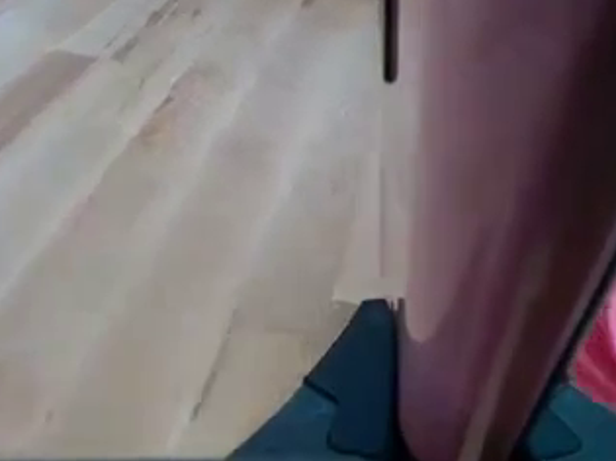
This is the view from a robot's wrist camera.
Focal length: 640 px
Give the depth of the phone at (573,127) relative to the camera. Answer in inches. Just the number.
1.8
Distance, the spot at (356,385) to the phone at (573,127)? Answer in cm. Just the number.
4.1
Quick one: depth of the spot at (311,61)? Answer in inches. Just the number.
17.6
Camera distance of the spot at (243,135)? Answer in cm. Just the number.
37.3
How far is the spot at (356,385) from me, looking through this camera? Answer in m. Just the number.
0.074
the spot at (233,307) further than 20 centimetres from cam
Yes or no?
Yes.
